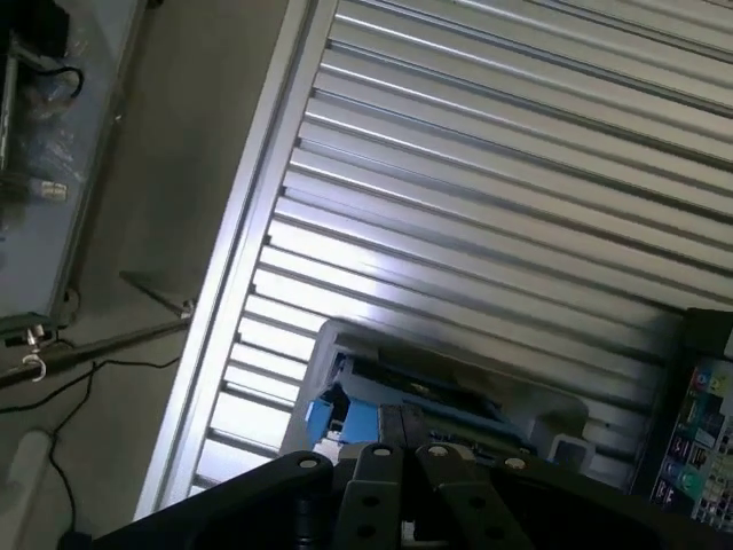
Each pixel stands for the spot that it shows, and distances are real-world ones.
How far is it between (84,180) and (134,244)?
20.2 cm

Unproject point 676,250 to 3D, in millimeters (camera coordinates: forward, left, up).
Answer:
(344, -239, 23)

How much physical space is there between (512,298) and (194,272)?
101.9 cm

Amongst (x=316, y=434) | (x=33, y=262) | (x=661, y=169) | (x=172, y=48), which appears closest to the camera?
(x=316, y=434)

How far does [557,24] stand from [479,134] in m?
0.10

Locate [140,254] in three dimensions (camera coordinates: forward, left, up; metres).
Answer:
(1.201, 0.604, 0.067)

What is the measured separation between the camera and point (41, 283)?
1.08 m

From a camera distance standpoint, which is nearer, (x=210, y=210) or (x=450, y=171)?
(x=450, y=171)

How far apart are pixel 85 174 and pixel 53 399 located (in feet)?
2.04

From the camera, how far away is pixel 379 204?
1.144ft

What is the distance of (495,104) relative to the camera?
0.34 metres

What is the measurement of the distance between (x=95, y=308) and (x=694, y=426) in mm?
1315

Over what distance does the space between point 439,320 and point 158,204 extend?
107.1cm

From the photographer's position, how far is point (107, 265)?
1206 millimetres

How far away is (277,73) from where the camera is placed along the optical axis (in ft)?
1.14

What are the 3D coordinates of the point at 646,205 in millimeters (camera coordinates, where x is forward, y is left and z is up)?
(343, -216, 57)

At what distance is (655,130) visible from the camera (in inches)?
13.45

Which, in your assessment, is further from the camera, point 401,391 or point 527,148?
point 527,148

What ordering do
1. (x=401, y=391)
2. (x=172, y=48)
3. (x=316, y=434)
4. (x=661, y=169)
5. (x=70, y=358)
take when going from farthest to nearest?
(x=172, y=48), (x=70, y=358), (x=661, y=169), (x=401, y=391), (x=316, y=434)

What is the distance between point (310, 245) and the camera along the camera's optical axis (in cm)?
35.1

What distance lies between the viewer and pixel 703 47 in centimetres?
34.0

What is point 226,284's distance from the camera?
35.7cm

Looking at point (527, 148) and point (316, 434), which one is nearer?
point (316, 434)
